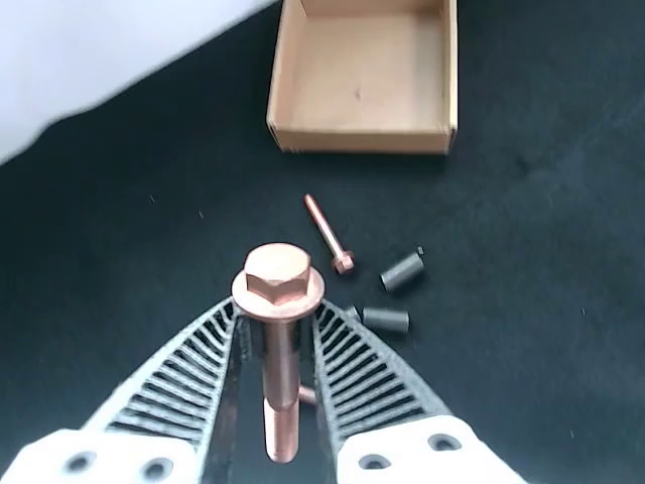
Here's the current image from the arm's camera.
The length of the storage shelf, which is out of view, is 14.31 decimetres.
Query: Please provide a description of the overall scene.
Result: A gripper with ribbed grey fingers and white mounts holds a copper-coloured hex-head bolt above a dark surface. Another bolt and some grey cylindrical parts lie on the surface beyond it. An open cardboard box stands near the top of the view, and a white area occupies the upper left corner.
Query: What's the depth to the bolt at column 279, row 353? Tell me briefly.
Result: 12.4 cm.
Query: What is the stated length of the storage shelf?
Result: 14.31 decimetres
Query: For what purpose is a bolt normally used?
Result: Fastening parts together
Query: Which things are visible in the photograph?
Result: Gripper, copper-coloured bolts, grey cylinders, cardboard box, dark surface
